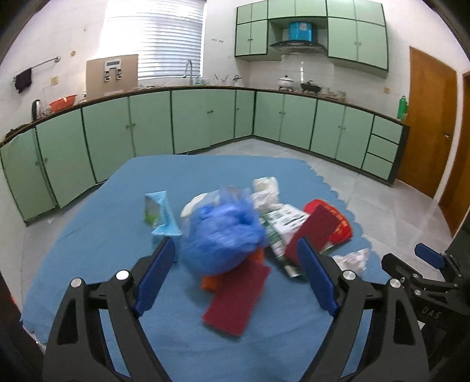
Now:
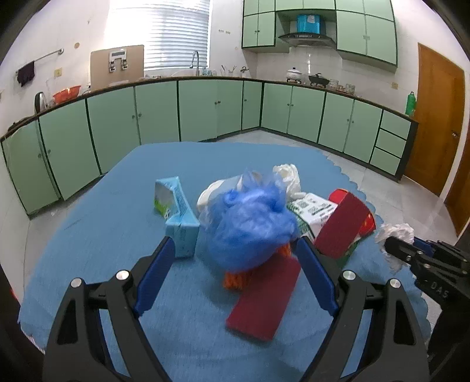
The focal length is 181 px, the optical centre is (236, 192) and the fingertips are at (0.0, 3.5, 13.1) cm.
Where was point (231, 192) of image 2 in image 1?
[207, 207]
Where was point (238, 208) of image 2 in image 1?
[209, 221]
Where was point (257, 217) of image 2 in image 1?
[225, 228]
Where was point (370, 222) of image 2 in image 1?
[346, 230]
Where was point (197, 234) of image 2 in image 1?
[179, 242]
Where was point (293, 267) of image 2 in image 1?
[261, 272]
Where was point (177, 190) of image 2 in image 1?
[164, 203]
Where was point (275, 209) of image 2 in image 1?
[243, 221]
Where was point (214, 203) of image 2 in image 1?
[194, 215]
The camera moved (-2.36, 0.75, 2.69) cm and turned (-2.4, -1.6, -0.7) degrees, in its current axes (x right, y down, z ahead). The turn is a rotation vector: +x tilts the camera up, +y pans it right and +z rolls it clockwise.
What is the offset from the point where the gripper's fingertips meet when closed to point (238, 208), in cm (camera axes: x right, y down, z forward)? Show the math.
Same point in image 1: (209, 221)
Lens distortion: small
With the camera's turn undone = (209, 221) rotated by (2.4, 1.6, 0.7) degrees = (214, 213)
Disparity in x = 214 - 238 = -24 px
Pixels from centre = 214 - 236 = -22 px
Depth = (focal length · move right - pixels from centre · move ahead) / disparity = (181 · (-2.36) - (-22) · 2.69) / (-24) = (-427.16 - (-59.18)) / (-24) = -367.98 / (-24) = 15.3 cm
Right of the camera = (x - centre x) · depth / focal length = (238 - 236) · 15.3 / 181 = 0.2 cm
Down from the camera = (y - centre y) · depth / focal length = (208 - 192) · 15.3 / 181 = 1.4 cm
From the fingertips = (right, down, depth) - fingertips = (0.2, 1.4, 15.3) - (0.0, 3.5, 13.1) = (0.2, -2.1, 2.2) cm
Would the fingertips close on that exact spot? no
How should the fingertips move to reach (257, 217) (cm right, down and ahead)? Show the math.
Same point in image 1: (225, 228)
Lens distortion: small
With the camera's turn undone = (225, 228) rotated by (2.4, 1.6, 0.7) degrees = (230, 220)
Disparity in x = 230 - 257 = -27 px
Pixels from centre = 230 - 236 = -6 px
Depth = (focal length · move right - pixels from centre · move ahead) / disparity = (181 · (-2.36) - (-6) · 2.69) / (-27) = (-427.16 - (-16.14)) / (-27) = -411.02 / (-27) = 15.2 cm
Right of the camera = (x - centre x) · depth / focal length = (257 - 236) · 15.2 / 181 = 1.8 cm
Down from the camera = (y - centre y) · depth / focal length = (217 - 192) · 15.2 / 181 = 2.1 cm
From the fingertips = (right, down, depth) - fingertips = (1.8, 2.1, 15.2) - (0.0, 3.5, 13.1) = (1.8, -1.4, 2.1) cm
Would the fingertips close on that exact spot? no
